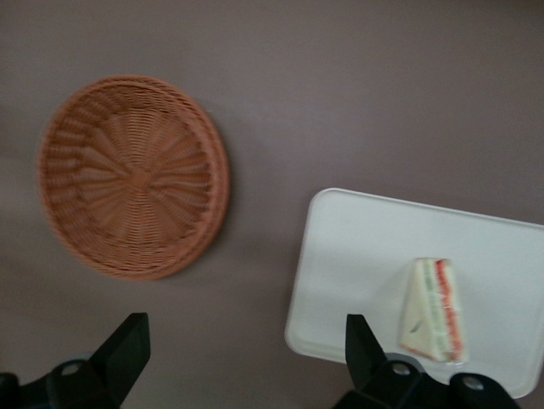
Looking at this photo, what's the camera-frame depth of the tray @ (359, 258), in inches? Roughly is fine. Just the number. 20
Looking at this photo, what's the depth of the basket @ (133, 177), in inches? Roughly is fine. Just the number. 20
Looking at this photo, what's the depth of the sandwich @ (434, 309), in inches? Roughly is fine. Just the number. 18
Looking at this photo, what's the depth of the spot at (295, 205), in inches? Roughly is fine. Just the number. 20
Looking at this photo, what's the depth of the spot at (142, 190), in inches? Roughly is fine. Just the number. 20
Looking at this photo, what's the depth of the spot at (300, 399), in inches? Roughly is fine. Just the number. 21
